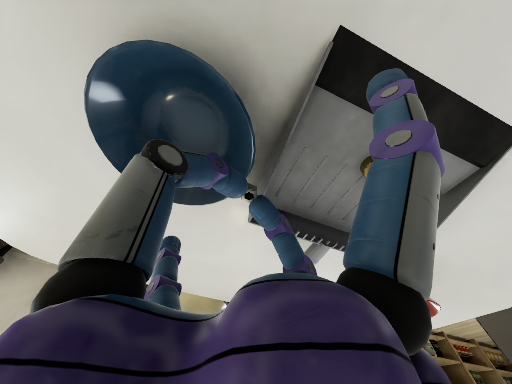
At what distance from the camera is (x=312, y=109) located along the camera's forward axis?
19.2 cm

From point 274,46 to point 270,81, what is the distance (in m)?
0.028

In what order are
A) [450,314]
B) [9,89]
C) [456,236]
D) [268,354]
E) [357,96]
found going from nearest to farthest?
[268,354] → [357,96] → [9,89] → [456,236] → [450,314]

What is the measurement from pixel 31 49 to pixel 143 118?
0.118 metres

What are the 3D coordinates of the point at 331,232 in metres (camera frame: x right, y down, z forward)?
(0.123, 0.066, 0.293)

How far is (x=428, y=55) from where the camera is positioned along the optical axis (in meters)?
0.163

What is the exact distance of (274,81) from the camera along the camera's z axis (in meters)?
0.182

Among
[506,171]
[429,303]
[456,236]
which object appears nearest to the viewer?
[506,171]

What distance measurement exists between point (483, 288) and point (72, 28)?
81.2cm

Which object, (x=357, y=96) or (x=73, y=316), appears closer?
(x=73, y=316)

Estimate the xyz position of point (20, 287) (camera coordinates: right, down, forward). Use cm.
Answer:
(-266.5, 108.1, 203.2)

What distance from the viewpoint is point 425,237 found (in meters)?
0.051

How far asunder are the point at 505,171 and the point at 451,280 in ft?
0.970

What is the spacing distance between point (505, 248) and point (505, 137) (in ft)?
0.846

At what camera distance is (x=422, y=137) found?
6.6 cm

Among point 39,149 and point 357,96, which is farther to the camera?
point 39,149

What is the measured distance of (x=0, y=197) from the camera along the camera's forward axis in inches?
12.16

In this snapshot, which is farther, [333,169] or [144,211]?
[333,169]

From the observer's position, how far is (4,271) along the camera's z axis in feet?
6.812

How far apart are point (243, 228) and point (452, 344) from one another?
5.167 metres

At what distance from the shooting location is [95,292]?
43 millimetres

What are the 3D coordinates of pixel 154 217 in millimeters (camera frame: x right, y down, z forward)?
(-36, 9, 64)

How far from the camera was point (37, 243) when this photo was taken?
393mm
